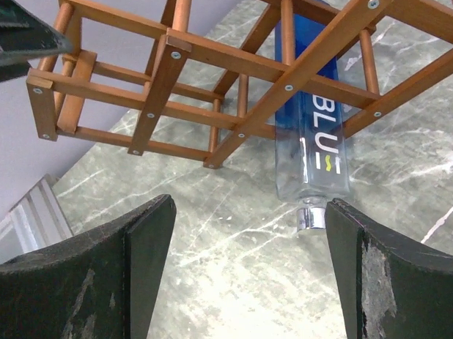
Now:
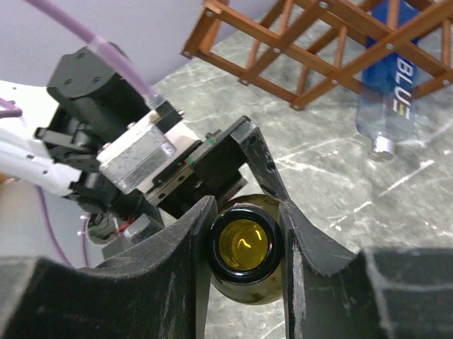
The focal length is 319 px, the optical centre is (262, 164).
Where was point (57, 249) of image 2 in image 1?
out of view
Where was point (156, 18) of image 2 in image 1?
hidden
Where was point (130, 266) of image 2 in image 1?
on the gripper
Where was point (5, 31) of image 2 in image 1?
out of view
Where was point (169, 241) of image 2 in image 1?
on the gripper
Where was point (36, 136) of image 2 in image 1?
out of view
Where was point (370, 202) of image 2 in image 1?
hidden
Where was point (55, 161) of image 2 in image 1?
out of view
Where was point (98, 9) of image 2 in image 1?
out of view
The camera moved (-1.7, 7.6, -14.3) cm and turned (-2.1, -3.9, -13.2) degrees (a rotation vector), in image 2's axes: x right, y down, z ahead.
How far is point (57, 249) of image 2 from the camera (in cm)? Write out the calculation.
In image 1: out of view, so can't triangulate
Depth by eye ~ 60.2 cm
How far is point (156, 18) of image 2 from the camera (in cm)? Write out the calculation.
In image 1: hidden, so can't triangulate
Depth by eye ~ 66.4 cm
